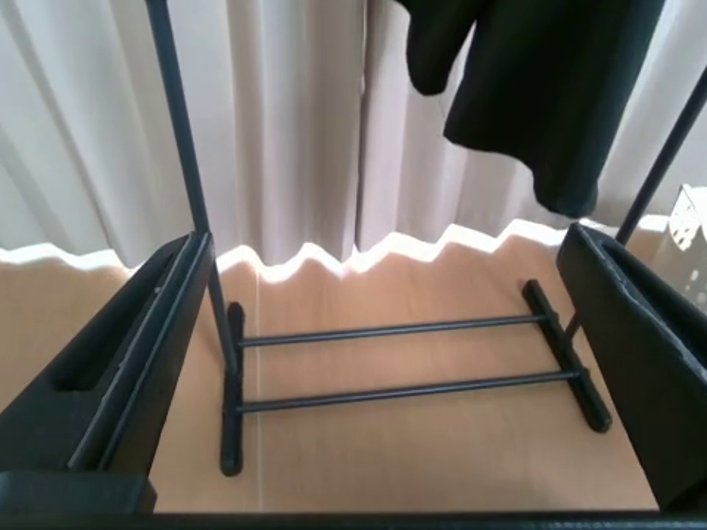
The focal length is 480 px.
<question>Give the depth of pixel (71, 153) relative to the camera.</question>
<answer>About 1087 millimeters.</answer>
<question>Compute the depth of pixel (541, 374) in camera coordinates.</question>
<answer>About 1066 millimeters.</answer>
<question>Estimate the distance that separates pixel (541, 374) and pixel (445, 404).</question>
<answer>About 228 millimeters.</answer>
